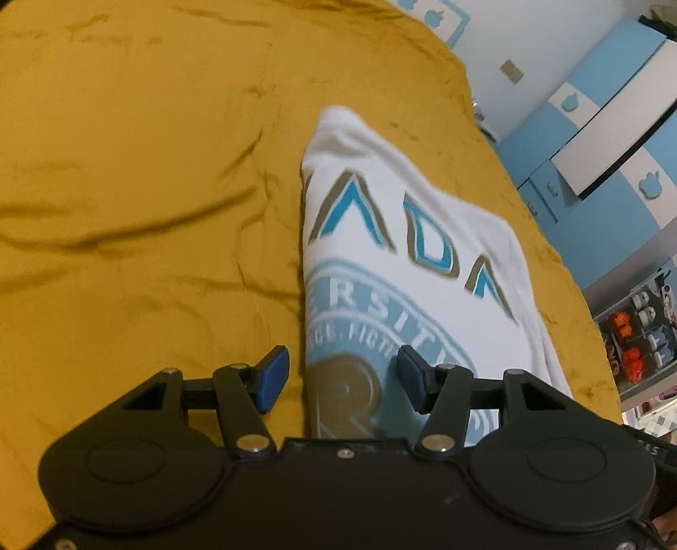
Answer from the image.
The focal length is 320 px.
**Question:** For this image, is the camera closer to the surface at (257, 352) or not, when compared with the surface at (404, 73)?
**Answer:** yes

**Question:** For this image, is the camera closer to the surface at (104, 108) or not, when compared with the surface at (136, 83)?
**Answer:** yes

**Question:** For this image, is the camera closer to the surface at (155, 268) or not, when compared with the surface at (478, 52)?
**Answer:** yes

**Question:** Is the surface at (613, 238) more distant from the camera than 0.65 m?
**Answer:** yes

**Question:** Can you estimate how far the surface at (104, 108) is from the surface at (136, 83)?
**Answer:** 0.057 m

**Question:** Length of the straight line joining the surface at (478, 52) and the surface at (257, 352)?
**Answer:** 1.891 m

